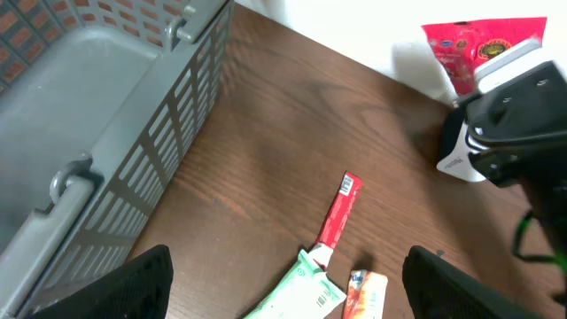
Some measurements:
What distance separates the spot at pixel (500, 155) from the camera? Depth: 23.2 cm.
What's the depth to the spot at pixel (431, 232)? Its depth is about 46.2 cm.
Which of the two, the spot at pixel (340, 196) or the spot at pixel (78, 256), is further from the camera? It's the spot at pixel (340, 196).
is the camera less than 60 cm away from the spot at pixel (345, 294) Yes
